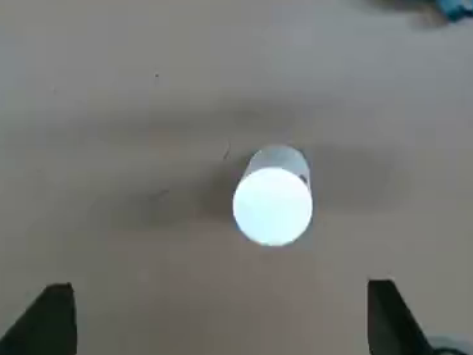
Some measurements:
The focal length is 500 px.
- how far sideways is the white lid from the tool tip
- Right: 0.8 inches.
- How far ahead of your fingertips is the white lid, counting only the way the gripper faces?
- 7.6 inches.
